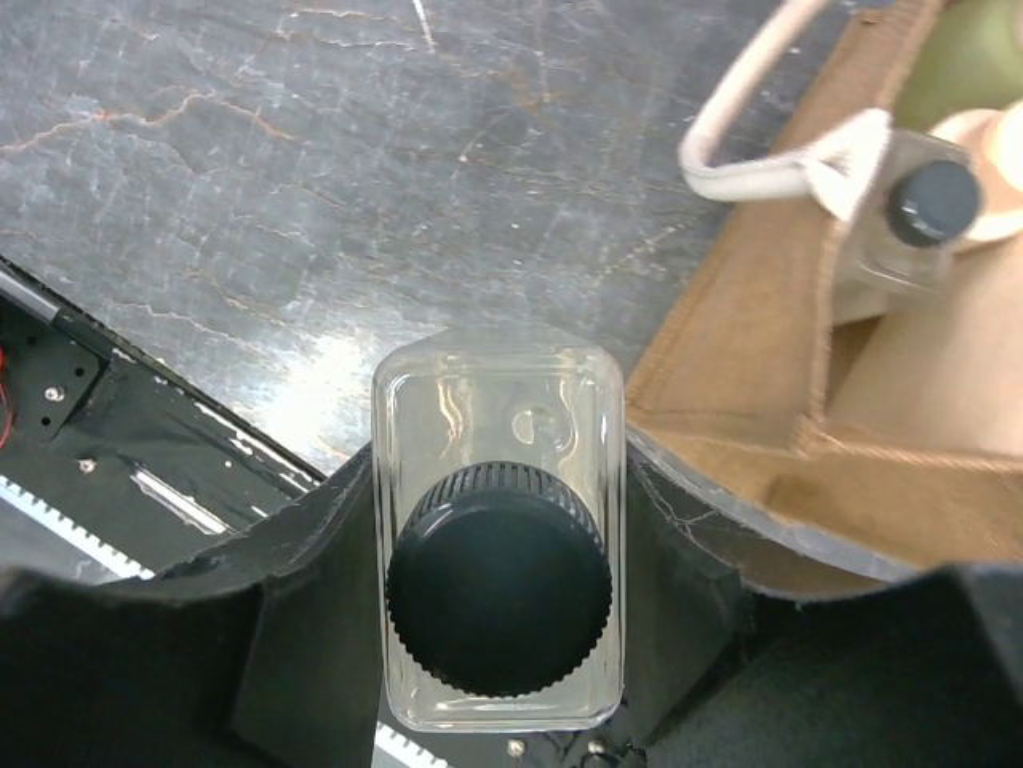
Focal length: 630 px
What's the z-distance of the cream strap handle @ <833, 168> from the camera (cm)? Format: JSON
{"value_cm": 19.3}
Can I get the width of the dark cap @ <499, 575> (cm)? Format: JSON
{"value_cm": 3.6}
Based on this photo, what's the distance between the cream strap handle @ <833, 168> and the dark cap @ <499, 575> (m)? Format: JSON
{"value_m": 0.170}
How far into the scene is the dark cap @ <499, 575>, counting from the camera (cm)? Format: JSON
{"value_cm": 10.1}
